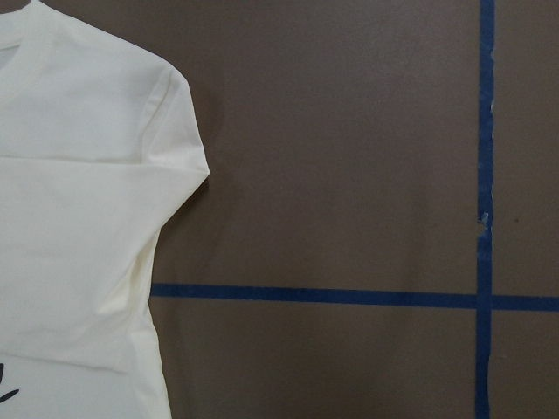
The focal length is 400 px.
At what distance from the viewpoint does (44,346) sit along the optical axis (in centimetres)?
29.9

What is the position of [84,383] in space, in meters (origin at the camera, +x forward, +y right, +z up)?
(0.296, -0.144, -0.129)

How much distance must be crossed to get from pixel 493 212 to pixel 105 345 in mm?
293

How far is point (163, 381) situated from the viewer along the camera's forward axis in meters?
0.295

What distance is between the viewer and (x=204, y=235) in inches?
11.86

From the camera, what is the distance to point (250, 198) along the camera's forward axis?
29.9 centimetres

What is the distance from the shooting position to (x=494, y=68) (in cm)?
28.6

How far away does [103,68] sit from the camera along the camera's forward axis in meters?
0.313

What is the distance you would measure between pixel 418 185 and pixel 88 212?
244mm

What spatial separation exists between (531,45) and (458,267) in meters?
0.165

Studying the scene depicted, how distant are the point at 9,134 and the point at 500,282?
0.384 m

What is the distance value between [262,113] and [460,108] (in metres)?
0.142

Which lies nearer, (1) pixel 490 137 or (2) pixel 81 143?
(1) pixel 490 137

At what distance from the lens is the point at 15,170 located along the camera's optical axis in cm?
31.4

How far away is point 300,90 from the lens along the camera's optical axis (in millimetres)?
298

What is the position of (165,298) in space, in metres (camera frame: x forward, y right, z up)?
(0.302, -0.086, -0.068)

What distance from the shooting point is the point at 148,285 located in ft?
0.973

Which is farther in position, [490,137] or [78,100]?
[78,100]

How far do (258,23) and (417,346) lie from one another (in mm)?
263

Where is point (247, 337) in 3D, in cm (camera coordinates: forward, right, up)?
(29.6, -2.4, -9.5)
